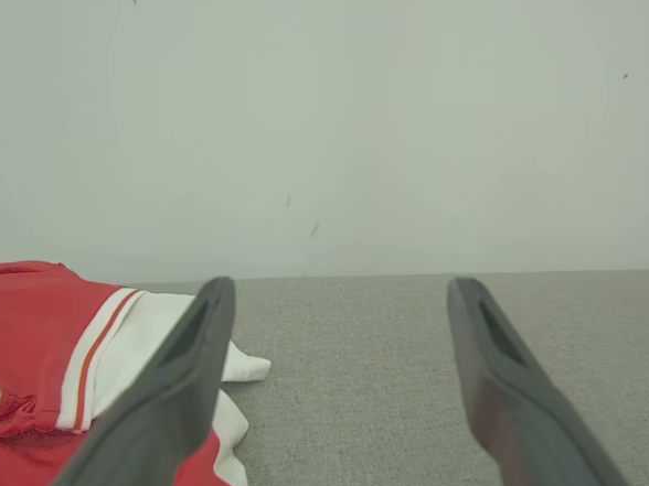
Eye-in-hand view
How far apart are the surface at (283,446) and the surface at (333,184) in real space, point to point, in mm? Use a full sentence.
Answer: A straight line from the surface at (283,446) to the surface at (333,184) would be 373 millimeters long.
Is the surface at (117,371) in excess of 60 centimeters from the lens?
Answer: no
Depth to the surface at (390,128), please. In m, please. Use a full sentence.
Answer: The depth of the surface at (390,128) is 0.599 meters.
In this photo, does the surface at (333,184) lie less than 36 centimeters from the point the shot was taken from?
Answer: no
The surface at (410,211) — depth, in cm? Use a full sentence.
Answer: In camera coordinates, the surface at (410,211) has a depth of 63.7 centimeters.
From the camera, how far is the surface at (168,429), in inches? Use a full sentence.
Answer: The distance between the lens and the surface at (168,429) is 2.8 inches.
